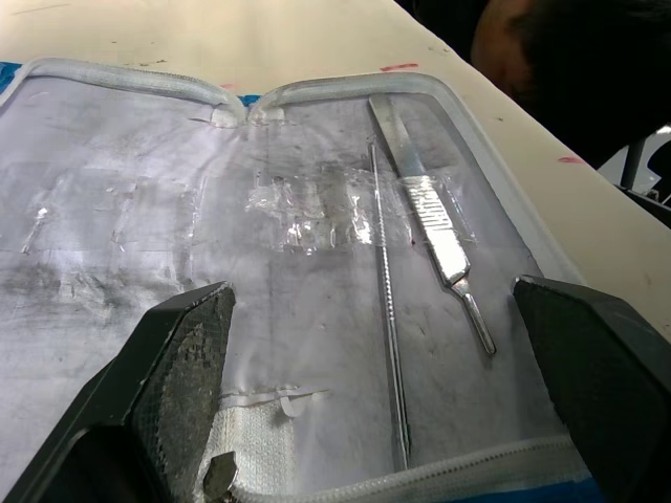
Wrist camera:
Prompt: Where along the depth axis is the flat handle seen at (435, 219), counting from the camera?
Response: 12.0 cm

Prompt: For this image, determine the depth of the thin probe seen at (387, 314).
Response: 9.7 cm

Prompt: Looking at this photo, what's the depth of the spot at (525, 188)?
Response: 13.9 cm

